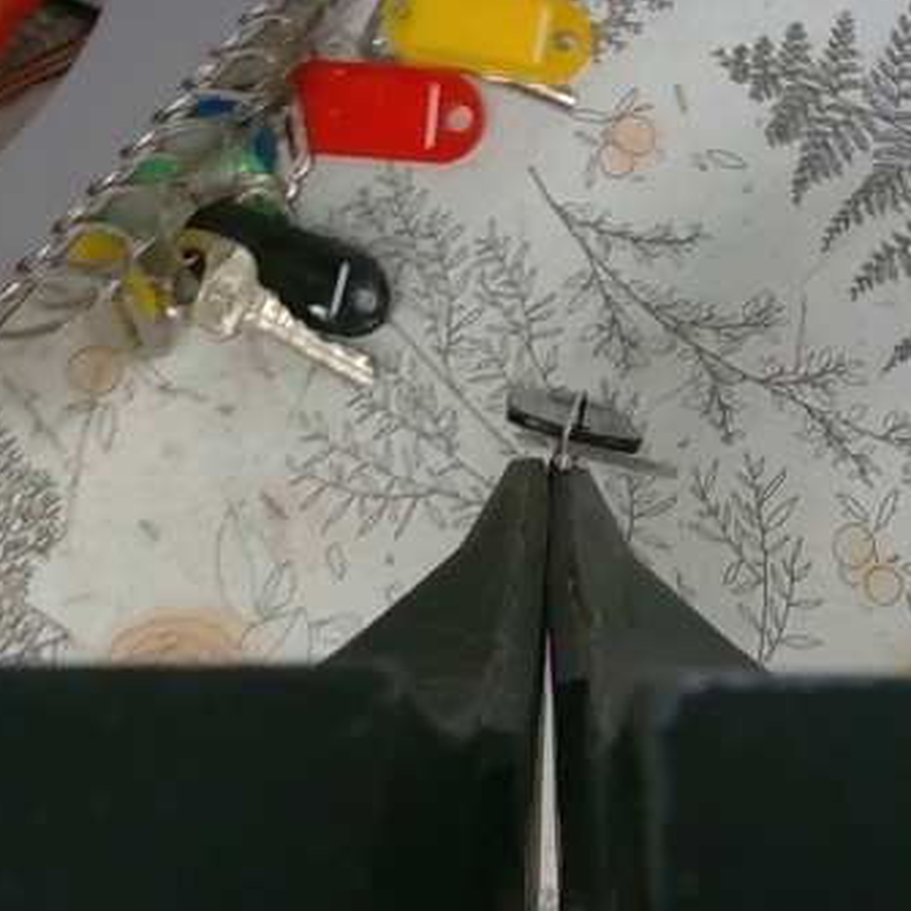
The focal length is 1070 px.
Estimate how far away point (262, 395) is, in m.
0.240
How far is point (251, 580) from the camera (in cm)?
23.4
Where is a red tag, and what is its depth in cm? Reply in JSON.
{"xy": [373, 112], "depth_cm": 24.3}
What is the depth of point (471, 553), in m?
0.107
